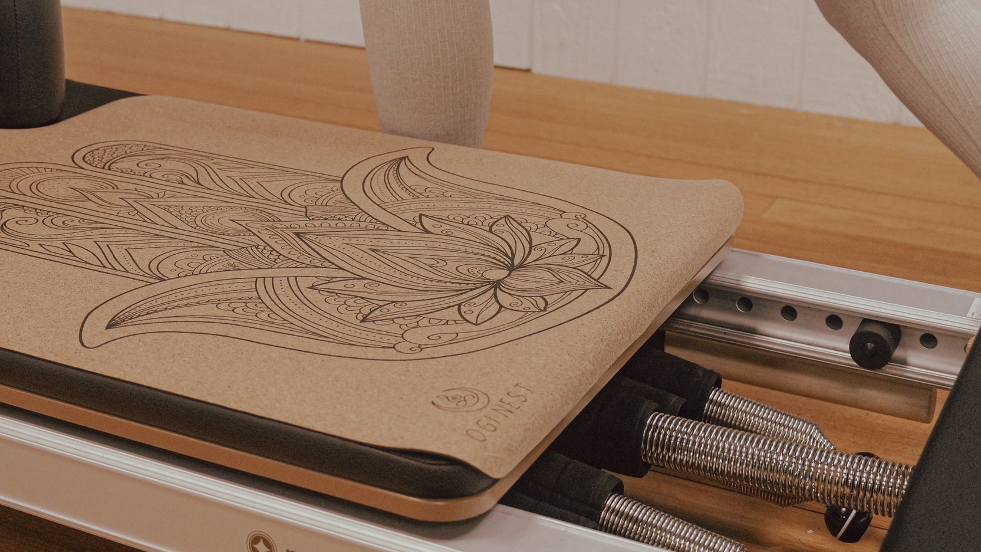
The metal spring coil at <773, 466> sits 1.47 metres from the camera.
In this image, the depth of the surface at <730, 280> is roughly 1.69 metres.
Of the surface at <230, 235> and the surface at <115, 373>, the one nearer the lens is the surface at <115, 373>.
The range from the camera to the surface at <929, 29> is 1.76 metres.
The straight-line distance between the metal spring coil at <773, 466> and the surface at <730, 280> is 0.25 metres.
